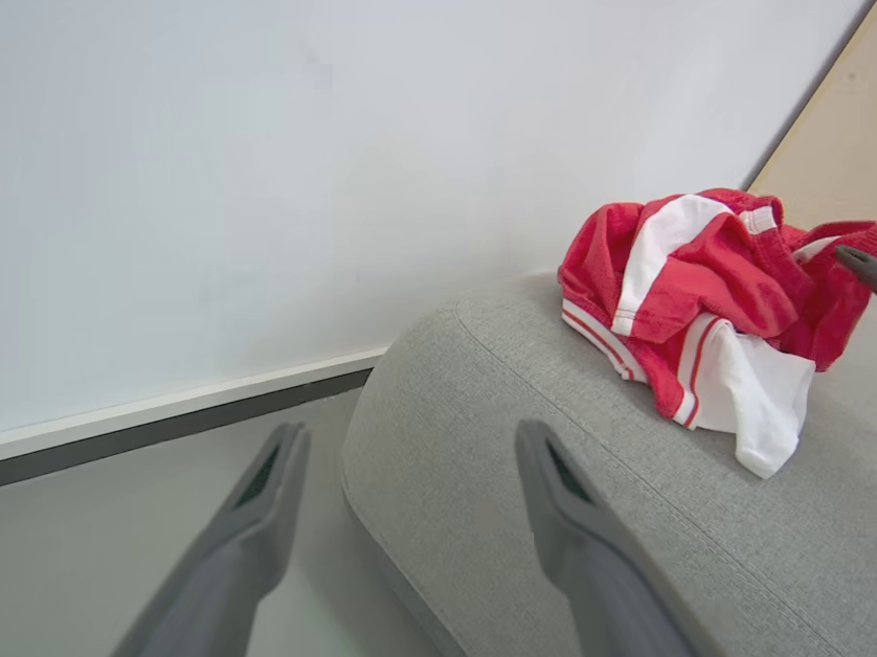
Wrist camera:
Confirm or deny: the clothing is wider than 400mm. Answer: no
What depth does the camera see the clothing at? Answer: The clothing sits about 356mm away.
